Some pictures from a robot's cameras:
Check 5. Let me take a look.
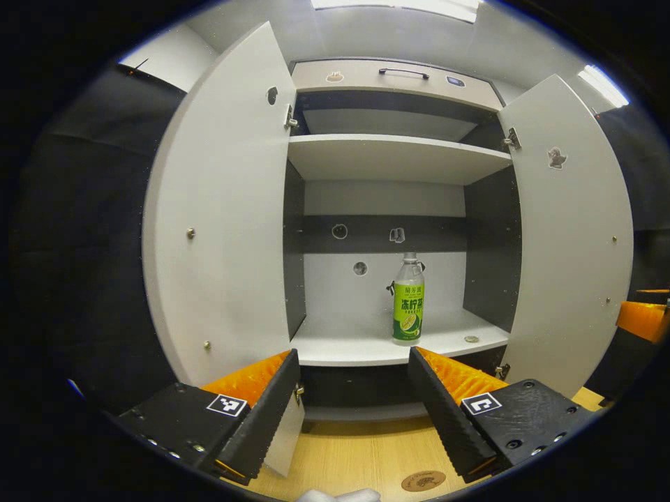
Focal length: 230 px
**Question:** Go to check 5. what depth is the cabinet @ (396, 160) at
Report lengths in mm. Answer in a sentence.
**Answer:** The cabinet @ (396, 160) sits about 442 millimeters away.

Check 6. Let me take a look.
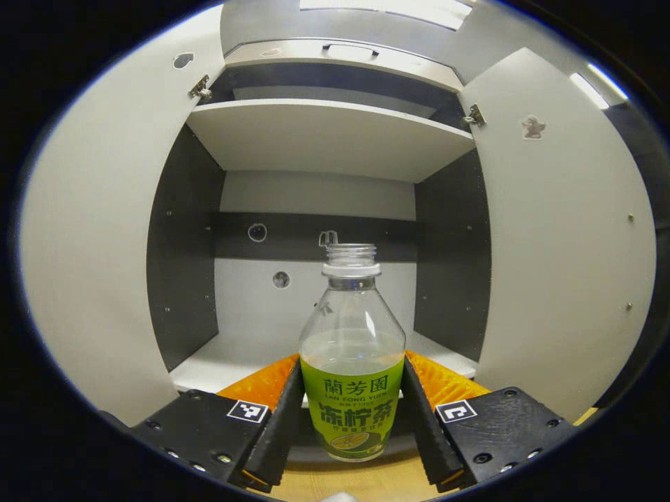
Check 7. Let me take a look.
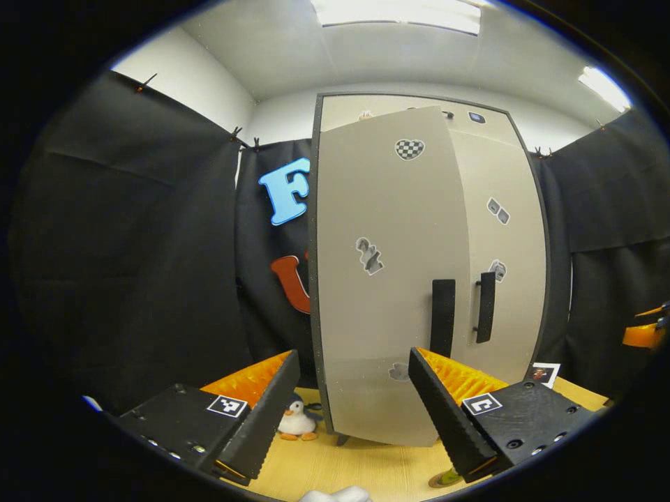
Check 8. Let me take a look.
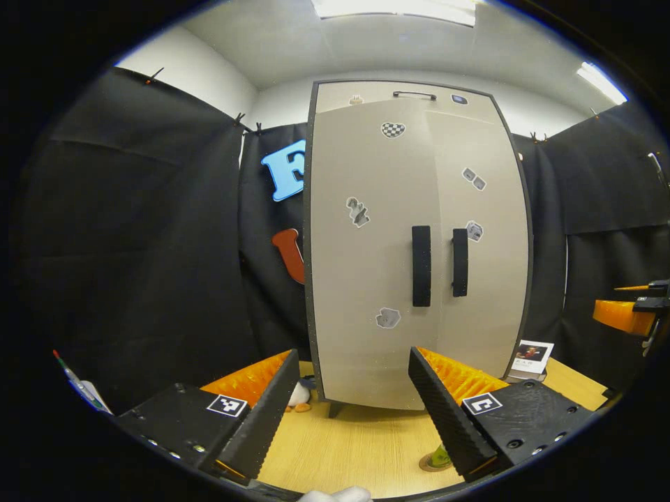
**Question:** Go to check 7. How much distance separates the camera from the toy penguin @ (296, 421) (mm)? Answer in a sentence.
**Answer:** The camera is 512 millimeters from the toy penguin @ (296, 421).

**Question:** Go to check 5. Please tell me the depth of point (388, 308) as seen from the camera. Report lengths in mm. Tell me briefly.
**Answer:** Roughly 624 millimeters from the viewpoint.

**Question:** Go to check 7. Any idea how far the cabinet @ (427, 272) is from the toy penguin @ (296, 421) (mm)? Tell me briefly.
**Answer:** 661 millimeters or so.

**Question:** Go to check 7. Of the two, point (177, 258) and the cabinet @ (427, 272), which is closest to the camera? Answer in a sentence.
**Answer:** The nearer one is the cabinet @ (427, 272).

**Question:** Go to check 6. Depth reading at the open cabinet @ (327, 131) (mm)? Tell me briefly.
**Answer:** Somewhere near 327 millimeters.

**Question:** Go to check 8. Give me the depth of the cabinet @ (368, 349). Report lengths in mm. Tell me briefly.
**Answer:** Estimated at 426 millimeters.

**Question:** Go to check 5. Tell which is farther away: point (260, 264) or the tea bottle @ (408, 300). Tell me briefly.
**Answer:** The tea bottle @ (408, 300), I'd say.

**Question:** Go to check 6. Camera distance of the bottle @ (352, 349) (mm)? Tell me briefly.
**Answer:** Somewhere near 94 millimeters.

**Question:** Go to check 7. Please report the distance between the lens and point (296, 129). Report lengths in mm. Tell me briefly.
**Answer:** Looks like 1320 millimeters.

